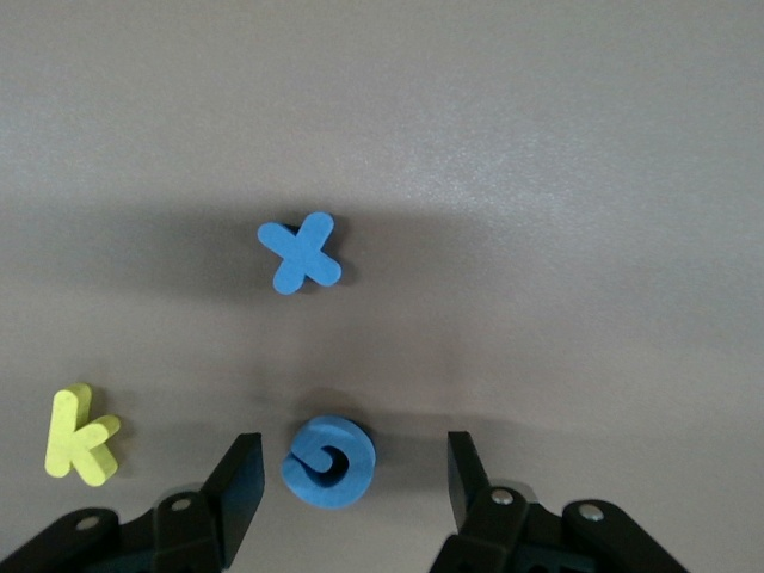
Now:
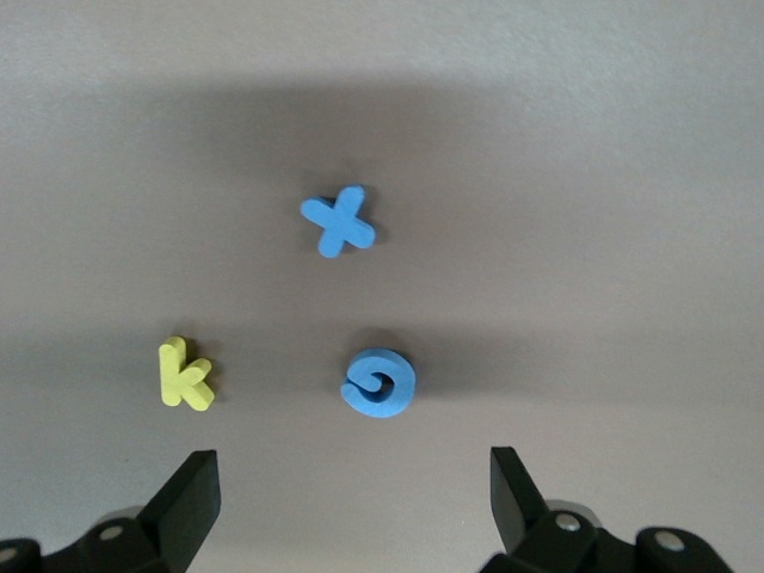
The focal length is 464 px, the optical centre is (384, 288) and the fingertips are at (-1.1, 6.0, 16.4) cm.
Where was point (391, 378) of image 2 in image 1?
[345, 456]
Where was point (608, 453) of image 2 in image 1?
out of view
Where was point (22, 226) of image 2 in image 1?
out of view
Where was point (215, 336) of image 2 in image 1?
[131, 386]
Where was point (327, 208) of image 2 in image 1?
[289, 234]
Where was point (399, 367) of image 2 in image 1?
[357, 441]
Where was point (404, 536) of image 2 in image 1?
out of view
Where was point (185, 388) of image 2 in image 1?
[79, 452]
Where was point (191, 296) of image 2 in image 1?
[109, 332]
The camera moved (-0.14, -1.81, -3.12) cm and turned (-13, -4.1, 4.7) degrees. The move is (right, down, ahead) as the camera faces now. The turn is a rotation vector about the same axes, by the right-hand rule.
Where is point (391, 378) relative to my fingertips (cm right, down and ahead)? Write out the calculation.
Same point in image 1: (345, 456)
Lens distortion: small
Without the rotation = (345, 456) rotated by (13, 4.1, -4.7) degrees = (389, 345)
Parallax in y = 345 − 378 = -33 px
Pixels from centre = 345 − 288 = 57 px
Depth = (focal length × move down − pixels from centre × move ahead) ÷ parallax = (464 × (-1.81) − 57 × (-3.12)) ÷ (-33) = (-839.84 − (-177.84)) ÷ (-33) = -662 ÷ (-33) = 20.1 cm
Right of the camera = (x − centre x) × depth ÷ focal length = (391 − 384) × 20.1 ÷ 464 = 0.3 cm
Down from the camera = (y − centre y) × depth ÷ focal length = (378 − 288) × 20.1 ÷ 464 = 3.9 cm
Offset = (right, down, depth) − fingertips = (0.3, 3.9, 20.1) − (-1.1, 6.0, 16.4) = (1.4, -2.1, 3.7) cm
Would closing now pinch that exact spot? no
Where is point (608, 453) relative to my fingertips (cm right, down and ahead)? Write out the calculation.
Same point in image 1: out of view, so can't triangulate
Depth by eye ≈ 21.6 cm
Right of the camera = (x − centre x) × depth ÷ focal length = (608 − 384) × 21.6 ÷ 464 = 10.4 cm
Down from the camera = (y − centre y) × depth ÷ focal length = (453 − 288) × 21.6 ÷ 464 = 7.7 cm
Offset = (right, down, depth) − fingertips = (10.4, 7.7, 21.6) − (-1.1, 6.0, 16.4) = (11.5, 1.7, 5.2) cm
Would closing now pinch that exact spot? no
